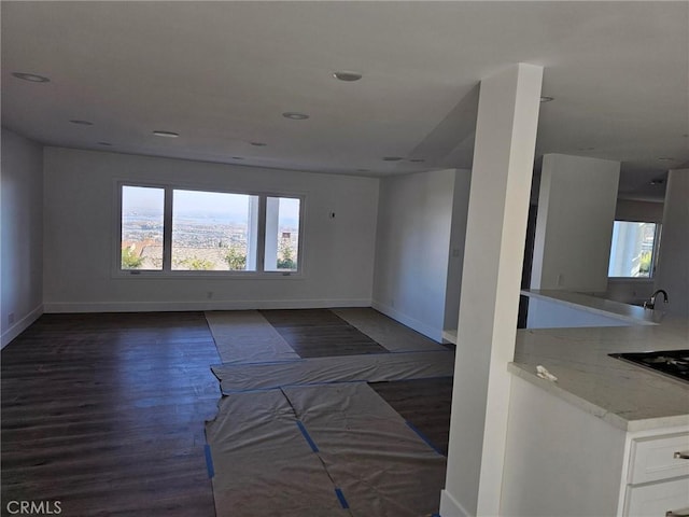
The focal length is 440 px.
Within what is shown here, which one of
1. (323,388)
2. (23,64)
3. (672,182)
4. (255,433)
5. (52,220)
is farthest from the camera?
(52,220)

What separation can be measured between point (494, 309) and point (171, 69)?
202cm

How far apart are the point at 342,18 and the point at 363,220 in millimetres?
6277

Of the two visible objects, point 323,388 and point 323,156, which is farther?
point 323,156

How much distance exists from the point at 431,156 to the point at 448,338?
9.07 feet

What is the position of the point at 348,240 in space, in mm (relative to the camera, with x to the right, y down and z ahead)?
(66, -313, 7828)

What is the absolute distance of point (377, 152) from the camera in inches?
187

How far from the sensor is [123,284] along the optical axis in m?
6.57

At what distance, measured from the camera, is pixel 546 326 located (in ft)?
13.3

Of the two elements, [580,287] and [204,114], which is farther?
[580,287]

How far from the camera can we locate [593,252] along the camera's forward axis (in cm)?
459

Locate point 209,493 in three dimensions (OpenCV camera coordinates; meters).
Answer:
(-0.75, 1.31, 2.48)

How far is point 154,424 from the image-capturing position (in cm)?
322

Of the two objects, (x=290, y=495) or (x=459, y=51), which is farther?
(x=290, y=495)

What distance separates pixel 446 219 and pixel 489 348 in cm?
409

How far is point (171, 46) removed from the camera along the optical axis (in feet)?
6.52

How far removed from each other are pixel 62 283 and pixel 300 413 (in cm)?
463

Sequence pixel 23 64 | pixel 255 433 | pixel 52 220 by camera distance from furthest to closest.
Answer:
pixel 52 220, pixel 255 433, pixel 23 64

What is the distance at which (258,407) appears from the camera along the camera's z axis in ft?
11.8

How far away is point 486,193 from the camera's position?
6.94 ft

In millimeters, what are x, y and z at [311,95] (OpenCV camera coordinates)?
(-196, -976, 2658)

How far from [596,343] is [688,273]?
3.33 metres

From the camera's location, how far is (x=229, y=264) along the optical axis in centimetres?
718
